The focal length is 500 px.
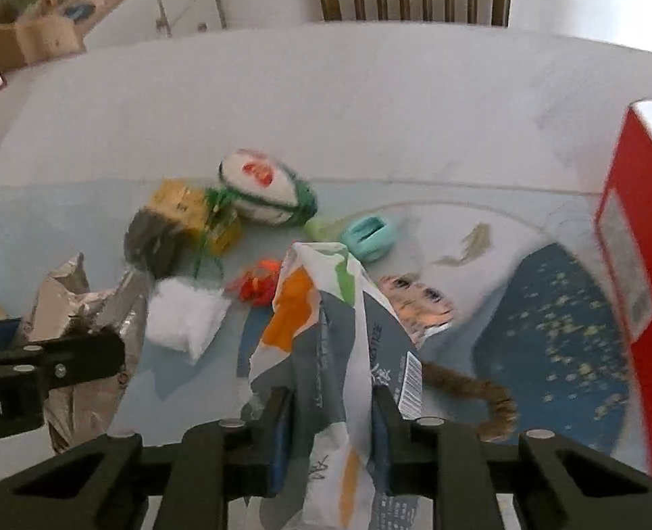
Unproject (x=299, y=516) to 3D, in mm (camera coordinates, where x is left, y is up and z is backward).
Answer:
(6, -58, -107)

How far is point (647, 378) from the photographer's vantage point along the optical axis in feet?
0.80

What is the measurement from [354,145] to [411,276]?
0.15 m

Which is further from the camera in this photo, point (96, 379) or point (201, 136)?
point (201, 136)

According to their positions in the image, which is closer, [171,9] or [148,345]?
[148,345]

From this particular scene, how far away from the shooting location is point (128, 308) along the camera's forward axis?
19.7 cm

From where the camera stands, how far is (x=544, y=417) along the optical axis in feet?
0.84

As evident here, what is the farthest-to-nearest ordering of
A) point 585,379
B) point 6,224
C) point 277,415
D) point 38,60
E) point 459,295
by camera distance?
1. point 38,60
2. point 6,224
3. point 459,295
4. point 585,379
5. point 277,415

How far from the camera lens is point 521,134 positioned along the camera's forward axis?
0.41 m

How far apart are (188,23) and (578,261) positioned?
105.2cm

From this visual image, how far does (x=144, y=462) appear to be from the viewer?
0.08 m

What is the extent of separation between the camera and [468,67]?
1.613 feet

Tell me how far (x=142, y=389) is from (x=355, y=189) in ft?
0.71

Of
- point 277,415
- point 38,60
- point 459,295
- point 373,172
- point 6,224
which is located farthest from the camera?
point 38,60

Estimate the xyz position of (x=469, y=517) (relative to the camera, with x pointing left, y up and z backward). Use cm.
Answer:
(-2.0, -3.4, -6.1)

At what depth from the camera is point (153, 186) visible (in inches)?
17.08

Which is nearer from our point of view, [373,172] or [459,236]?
[459,236]

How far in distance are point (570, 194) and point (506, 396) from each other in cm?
19.2

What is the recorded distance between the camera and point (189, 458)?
0.257 ft

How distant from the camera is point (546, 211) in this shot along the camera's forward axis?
35.4cm

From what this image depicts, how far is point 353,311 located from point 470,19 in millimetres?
1133

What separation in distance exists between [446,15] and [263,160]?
94.5cm

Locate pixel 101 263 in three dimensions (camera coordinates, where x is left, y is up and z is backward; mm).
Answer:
(182, 2, -381)
